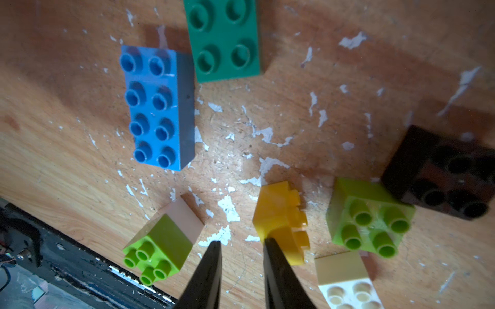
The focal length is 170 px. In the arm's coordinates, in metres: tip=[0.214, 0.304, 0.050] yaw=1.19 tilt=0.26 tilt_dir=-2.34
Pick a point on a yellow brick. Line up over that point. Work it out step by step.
Yellow brick: pixel (281, 214)
Spot straight below the gripper: (255, 205)
Offset right in the image: about 0.018 m
Offset up in the image: about 0.021 m (as if seen from straight overhead; perspective puts the point's pixel below the landing spot)
Image right, in the arm's axes = (cos(yaw), sin(yaw)) = (cos(1.19), sin(1.19)) = (0.372, 0.928)
Image up, in the arm's axes = (-sin(yaw), cos(yaw)) = (-0.928, 0.372)
Move = offset right * image right + offset up * image up = 0.018 * (0.372, 0.928) + 0.021 * (-0.928, 0.372) = (-0.013, 0.025) m
Target = tip + move = (0.214, 0.304) + (-0.013, 0.025) = (0.201, 0.329) m
Distance to move = sqrt((-0.013)^2 + 0.025^2) = 0.028 m
Lined up before moving (within 0.02 m)? 0.028 >= 0.02, so no
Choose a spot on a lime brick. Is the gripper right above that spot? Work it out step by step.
Lime brick: pixel (369, 216)
Spot straight below the gripper: (255, 205)
Offset right in the image: about 0.064 m
Offset up in the image: about 0.019 m (as if seen from straight overhead; perspective puts the point's pixel below the landing spot)
Image right, in the arm's axes = (cos(yaw), sin(yaw)) = (cos(1.19), sin(1.19)) = (0.372, 0.928)
Image up, in the arm's axes = (-sin(yaw), cos(yaw)) = (-0.928, 0.372)
Move = offset right * image right + offset up * image up = 0.064 * (0.372, 0.928) + 0.019 * (-0.928, 0.372) = (0.006, 0.066) m
Target = tip + move = (0.214, 0.304) + (0.006, 0.066) = (0.220, 0.370) m
Distance to move = sqrt(0.006^2 + 0.066^2) = 0.066 m
Lined up (within 0.02 m)? 0.066 >= 0.02, so no
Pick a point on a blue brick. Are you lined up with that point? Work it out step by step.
Blue brick: pixel (157, 107)
Spot straight below the gripper: (255, 205)
Offset right in the image: about -0.054 m
Offset up in the image: about 0.068 m
Image right, in the arm's axes = (cos(yaw), sin(yaw)) = (cos(1.19), sin(1.19)) = (0.372, 0.928)
Image up, in the arm's axes = (-sin(yaw), cos(yaw)) = (-0.928, 0.372)
Move = offset right * image right + offset up * image up = -0.054 * (0.372, 0.928) + 0.068 * (-0.928, 0.372) = (-0.083, -0.025) m
Target = tip + move = (0.214, 0.304) + (-0.083, -0.025) = (0.131, 0.279) m
Distance to move = sqrt((-0.083)^2 + (-0.025)^2) = 0.087 m
Lined up (within 0.02 m)? 0.087 >= 0.02, so no
